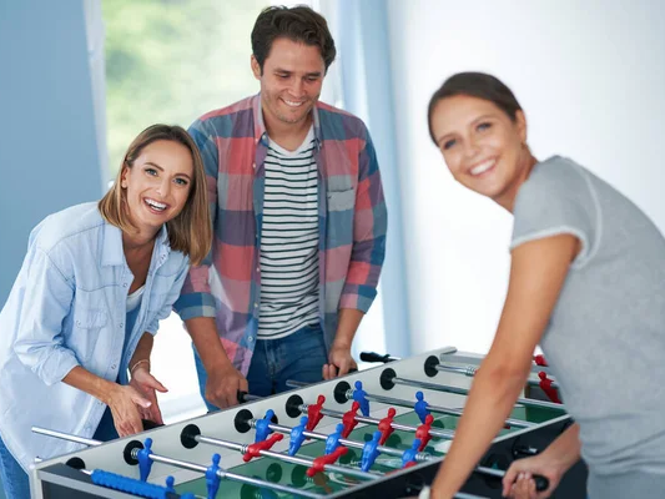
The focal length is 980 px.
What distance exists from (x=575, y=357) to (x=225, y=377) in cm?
144

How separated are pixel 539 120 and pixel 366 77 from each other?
3.15ft

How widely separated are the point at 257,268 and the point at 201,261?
0.18 metres

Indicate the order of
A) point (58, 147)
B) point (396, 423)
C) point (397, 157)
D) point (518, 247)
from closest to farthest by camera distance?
point (518, 247) → point (396, 423) → point (58, 147) → point (397, 157)

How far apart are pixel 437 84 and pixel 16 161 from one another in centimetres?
202

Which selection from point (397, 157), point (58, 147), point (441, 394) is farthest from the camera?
point (397, 157)

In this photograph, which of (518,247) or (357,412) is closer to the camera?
(518,247)

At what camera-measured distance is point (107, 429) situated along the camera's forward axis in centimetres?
252

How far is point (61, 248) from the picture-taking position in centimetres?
231

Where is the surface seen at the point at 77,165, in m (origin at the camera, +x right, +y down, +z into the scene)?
(-0.96, -0.32, 3.68)

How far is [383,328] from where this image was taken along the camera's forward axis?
484cm

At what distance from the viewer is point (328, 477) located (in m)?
2.03

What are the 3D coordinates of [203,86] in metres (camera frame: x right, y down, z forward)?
(-0.59, -0.75, 4.51)

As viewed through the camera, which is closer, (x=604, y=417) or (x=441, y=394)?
(x=604, y=417)

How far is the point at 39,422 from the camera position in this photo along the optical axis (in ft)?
7.97

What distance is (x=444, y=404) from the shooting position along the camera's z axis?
2647 mm

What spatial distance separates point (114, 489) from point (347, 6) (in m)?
3.32

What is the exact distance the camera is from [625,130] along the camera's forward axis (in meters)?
3.84

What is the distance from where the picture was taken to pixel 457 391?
8.26 ft

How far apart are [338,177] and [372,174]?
0.53 ft

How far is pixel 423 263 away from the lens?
4.81m

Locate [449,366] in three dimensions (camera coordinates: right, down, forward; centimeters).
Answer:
(33, 32, 272)
